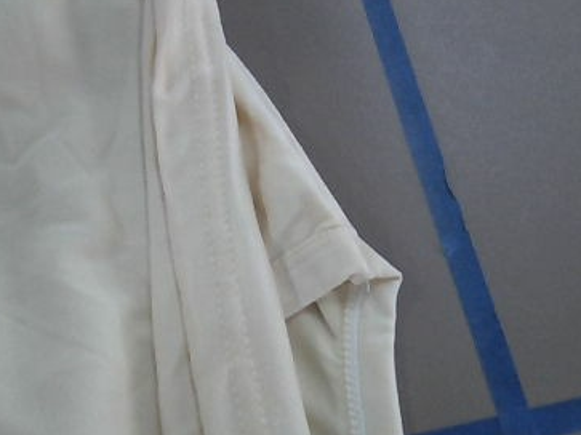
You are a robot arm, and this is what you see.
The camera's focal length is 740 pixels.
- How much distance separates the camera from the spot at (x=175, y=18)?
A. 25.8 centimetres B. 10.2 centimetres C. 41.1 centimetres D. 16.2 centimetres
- A. 25.8 centimetres
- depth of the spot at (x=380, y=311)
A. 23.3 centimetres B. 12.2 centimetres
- A. 23.3 centimetres
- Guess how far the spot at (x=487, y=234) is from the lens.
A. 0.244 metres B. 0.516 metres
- A. 0.244 metres
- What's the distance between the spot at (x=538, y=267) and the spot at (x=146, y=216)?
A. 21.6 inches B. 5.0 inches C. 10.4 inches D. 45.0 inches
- B. 5.0 inches
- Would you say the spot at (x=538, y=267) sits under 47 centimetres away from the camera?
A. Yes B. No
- A. Yes
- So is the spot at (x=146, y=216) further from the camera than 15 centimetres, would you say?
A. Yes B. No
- A. Yes
